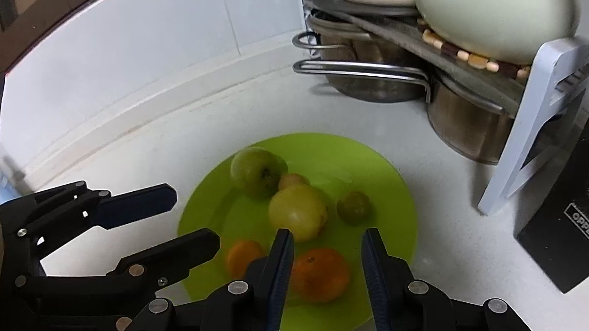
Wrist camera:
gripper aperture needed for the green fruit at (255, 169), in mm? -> 49 mm.
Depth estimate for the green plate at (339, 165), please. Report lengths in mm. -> 278 mm.
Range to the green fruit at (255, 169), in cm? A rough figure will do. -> 24 cm.
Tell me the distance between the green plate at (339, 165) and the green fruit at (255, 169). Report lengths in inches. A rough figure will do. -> 3 in.
